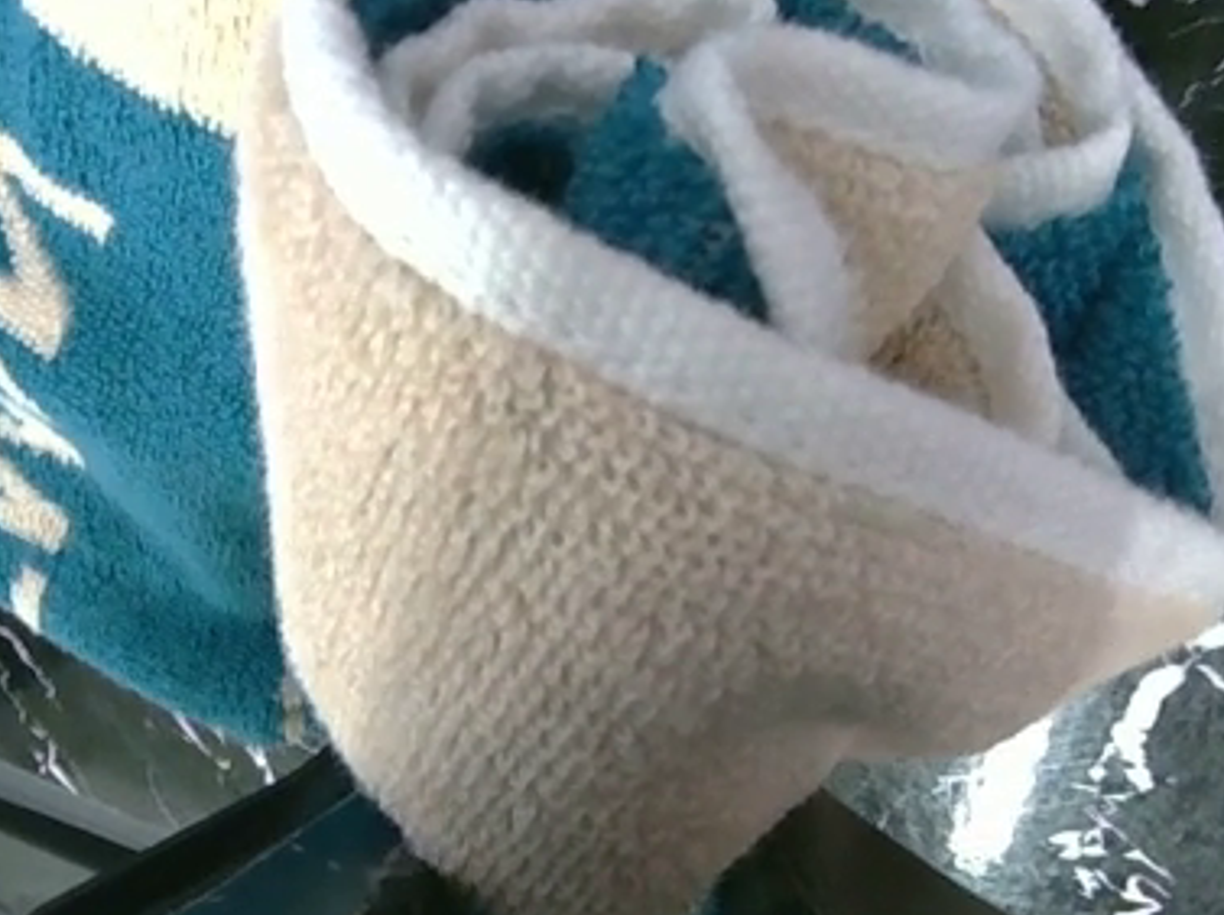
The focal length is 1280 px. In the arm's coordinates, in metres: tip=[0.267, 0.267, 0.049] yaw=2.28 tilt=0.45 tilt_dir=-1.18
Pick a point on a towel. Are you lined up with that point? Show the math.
Towel: at (524, 274)
Where the gripper would land: (718, 506)
Offset right in the image ≈ 0.012 m (measured parallel to the ground, though from here the point appears left of the landing spot)
Offset up in the image ≈ 0.077 m
Image right, in the arm's axes = (cos(yaw), sin(yaw)) = (cos(2.28), sin(2.28)) = (-0.651, 0.759)
Image up, in the arm's axes = (-sin(yaw), cos(yaw)) = (-0.759, -0.651)
Move = offset right × image right + offset up × image up = 0.012 × (-0.651, 0.759) + 0.077 × (-0.759, -0.651) = (-0.066, -0.041) m
Target = tip + move = (0.267, 0.267) + (-0.066, -0.041) = (0.201, 0.226) m
Length of the move = √((-0.066)² + (-0.041)²) = 0.078 m
Lined up (within 0.02 m)? 0.078 ≥ 0.02, so no
